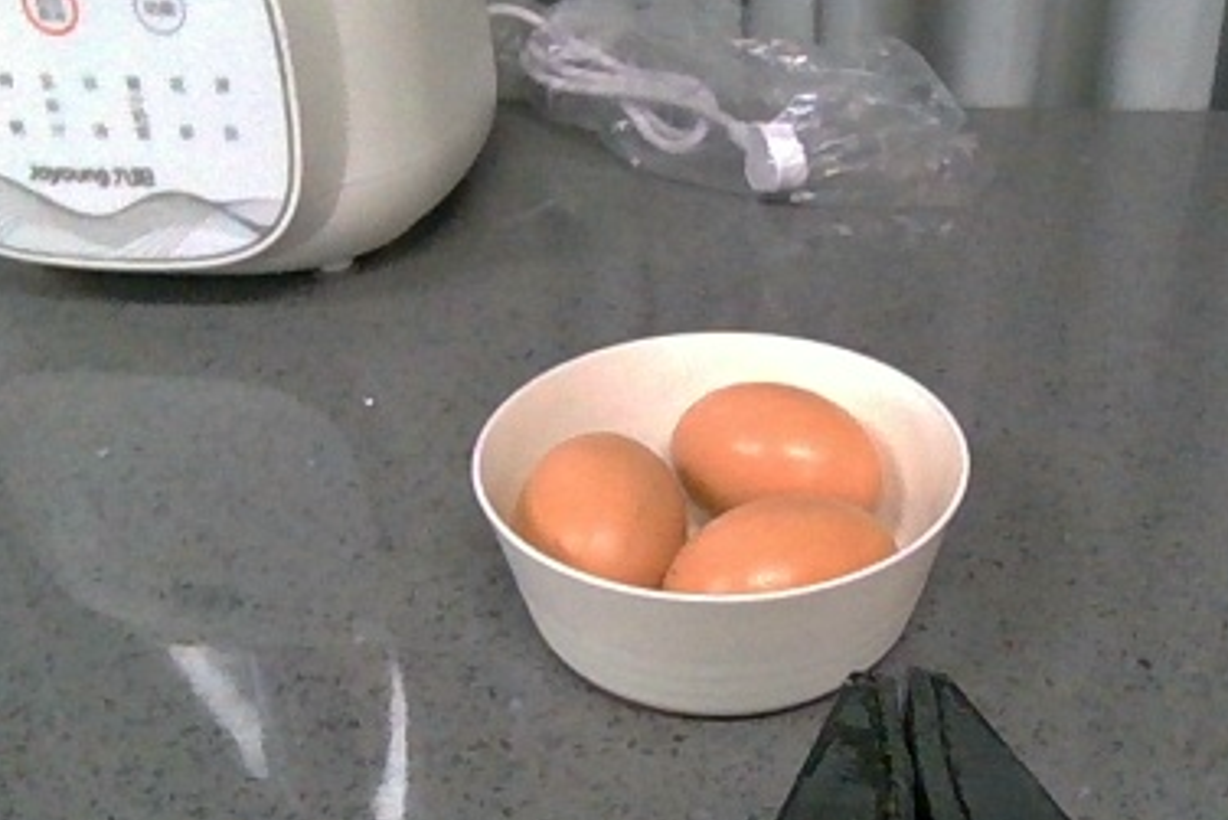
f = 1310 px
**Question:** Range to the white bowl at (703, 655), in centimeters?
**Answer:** Depth: 27.9cm.

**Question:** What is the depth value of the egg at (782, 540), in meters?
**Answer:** Close to 0.288m.

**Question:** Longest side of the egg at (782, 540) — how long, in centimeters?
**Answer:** Looks like 4.9cm.

